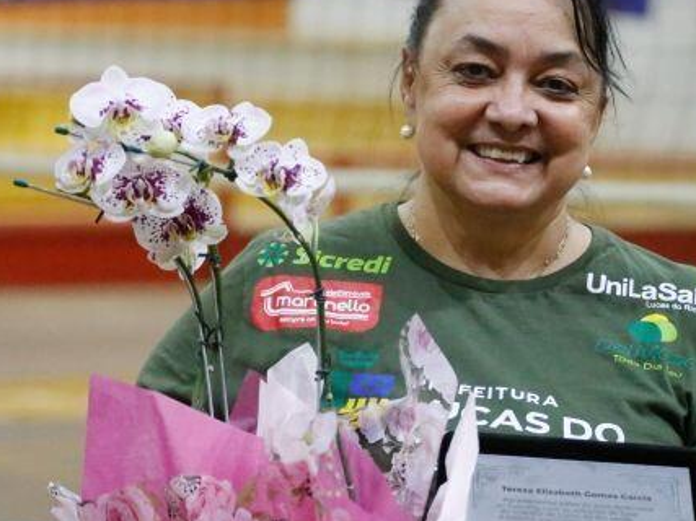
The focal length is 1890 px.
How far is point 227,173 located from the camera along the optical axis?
1961mm

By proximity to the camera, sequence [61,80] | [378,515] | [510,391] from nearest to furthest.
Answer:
[378,515] < [510,391] < [61,80]

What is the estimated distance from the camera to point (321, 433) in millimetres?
1823

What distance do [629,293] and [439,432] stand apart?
1.70 feet

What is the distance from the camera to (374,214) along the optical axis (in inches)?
96.3

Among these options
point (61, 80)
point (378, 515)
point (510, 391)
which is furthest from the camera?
point (61, 80)

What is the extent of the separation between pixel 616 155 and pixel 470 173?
12455 mm

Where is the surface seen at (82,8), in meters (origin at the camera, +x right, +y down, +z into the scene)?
(-2.25, -2.14, 16.21)

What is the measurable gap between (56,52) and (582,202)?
13491 millimetres

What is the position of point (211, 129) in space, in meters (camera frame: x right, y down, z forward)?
(-0.14, -0.14, 1.97)

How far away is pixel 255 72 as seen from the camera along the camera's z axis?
651 inches

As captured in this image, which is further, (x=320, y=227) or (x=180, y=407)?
(x=320, y=227)

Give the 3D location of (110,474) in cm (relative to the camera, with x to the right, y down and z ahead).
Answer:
(-25, 22, 198)

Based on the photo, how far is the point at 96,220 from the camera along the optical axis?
2.01m

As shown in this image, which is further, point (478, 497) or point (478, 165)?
point (478, 165)

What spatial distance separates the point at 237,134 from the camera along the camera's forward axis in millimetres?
1979

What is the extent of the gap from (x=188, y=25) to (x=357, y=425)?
14.5 m

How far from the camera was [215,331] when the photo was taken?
2157 mm

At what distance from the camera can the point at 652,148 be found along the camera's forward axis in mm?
15875

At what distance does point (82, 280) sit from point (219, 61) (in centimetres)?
233

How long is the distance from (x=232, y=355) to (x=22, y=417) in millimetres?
6799

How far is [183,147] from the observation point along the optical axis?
6.43 ft

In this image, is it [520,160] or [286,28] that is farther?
[286,28]
